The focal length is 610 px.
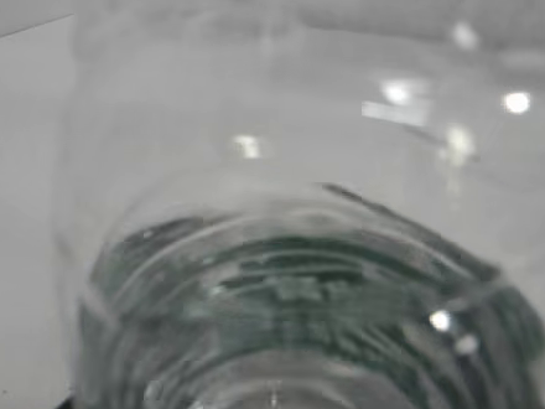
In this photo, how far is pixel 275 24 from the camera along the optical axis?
19.08 inches

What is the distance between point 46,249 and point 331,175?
0.476ft

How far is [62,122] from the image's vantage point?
14.53 inches

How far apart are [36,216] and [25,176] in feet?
0.14

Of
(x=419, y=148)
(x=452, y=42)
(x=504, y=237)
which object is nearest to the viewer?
(x=504, y=237)

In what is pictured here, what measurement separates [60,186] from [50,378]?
0.418 ft

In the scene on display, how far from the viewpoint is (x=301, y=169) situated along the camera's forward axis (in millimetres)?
329

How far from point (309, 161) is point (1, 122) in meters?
0.19

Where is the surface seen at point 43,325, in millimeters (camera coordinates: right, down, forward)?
(-82, 43, 222)

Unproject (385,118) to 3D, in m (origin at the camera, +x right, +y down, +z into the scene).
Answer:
(0.073, -0.055, 0.389)

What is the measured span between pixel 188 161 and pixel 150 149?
25mm

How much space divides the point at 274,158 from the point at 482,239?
0.12 metres

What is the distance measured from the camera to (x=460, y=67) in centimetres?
46.6

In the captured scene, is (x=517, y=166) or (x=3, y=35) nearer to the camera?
(x=517, y=166)

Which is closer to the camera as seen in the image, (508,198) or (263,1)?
(508,198)

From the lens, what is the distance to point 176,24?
47.0 centimetres

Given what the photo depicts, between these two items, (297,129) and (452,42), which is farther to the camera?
(452,42)

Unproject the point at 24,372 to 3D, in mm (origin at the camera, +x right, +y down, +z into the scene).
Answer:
(-81, 55, 203)

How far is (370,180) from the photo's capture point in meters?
0.32

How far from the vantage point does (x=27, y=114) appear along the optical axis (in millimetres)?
381

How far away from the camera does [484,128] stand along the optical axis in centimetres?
38.5

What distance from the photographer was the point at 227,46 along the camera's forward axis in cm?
45.7

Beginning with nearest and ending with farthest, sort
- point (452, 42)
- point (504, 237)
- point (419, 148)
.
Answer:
1. point (504, 237)
2. point (419, 148)
3. point (452, 42)
